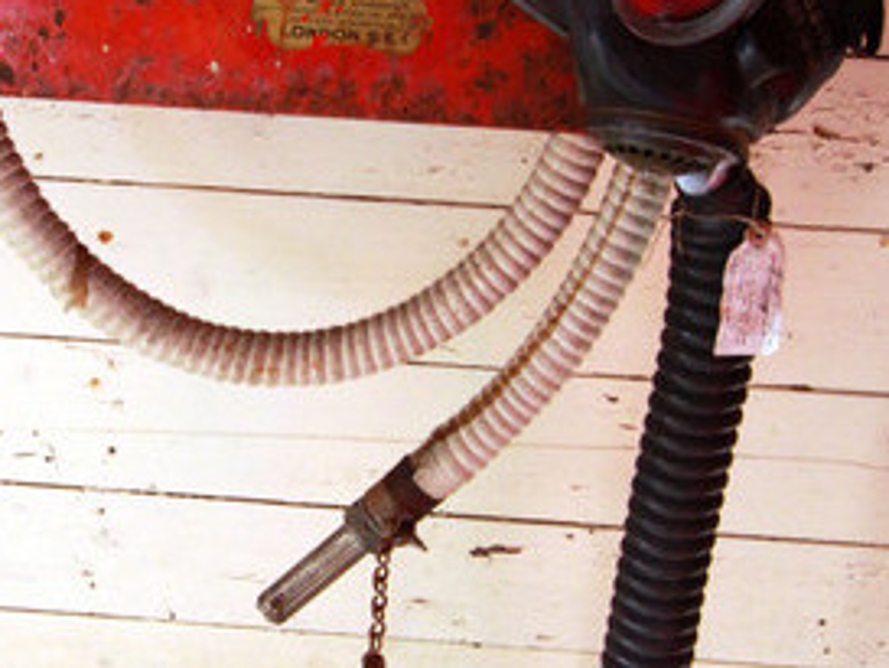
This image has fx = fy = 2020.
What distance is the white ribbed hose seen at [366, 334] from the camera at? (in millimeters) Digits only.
1055
